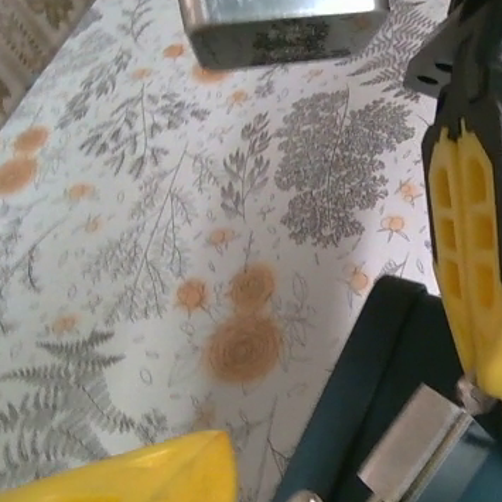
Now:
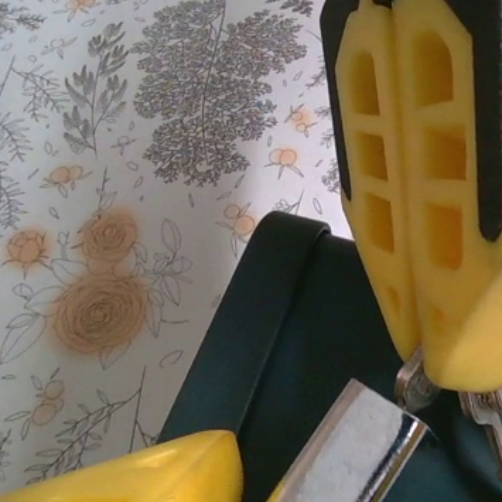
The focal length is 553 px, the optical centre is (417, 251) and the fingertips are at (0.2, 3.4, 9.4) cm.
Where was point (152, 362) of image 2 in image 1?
[282, 392]
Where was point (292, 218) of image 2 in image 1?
[396, 280]
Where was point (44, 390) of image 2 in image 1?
[200, 409]
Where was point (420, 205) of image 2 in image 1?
[473, 266]
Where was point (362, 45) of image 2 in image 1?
[442, 164]
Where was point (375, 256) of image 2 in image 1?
[451, 302]
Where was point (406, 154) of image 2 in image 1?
[465, 233]
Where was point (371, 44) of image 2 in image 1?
[446, 163]
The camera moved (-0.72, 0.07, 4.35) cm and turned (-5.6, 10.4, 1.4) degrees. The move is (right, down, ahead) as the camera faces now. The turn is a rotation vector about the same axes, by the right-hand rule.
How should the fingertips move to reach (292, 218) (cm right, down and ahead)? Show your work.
Match in image 1: (396, 280)
Lens distortion: small
Without the rotation = (396, 280) rotated by (5.6, -10.4, -1.4) degrees = (294, 228)
Disparity in y = 228 - 218 = 10 px
Pixels from centre = 228 - 251 = -23 px
Depth = (focal length * move down - pixels from centre * move ahead) / disparity = (553 * 0.07 - (-23) * 4.35) / 10 = (38.71 - (-100.05)) / 10 = 138.76 / 10 = 13.9 cm
Right of the camera = (x - centre x) * depth / focal length = (292 - 417) * 13.9 / 553 = -3.1 cm
Down from the camera = (y - centre y) * depth / focal length = (218 - 251) * 13.9 / 553 = -0.8 cm
From the fingertips = (right, down, depth) - fingertips = (-3.1, -0.8, 13.9) - (0.2, 3.4, 9.4) = (-3.3, -4.2, 4.5) cm
Between the fingers? no
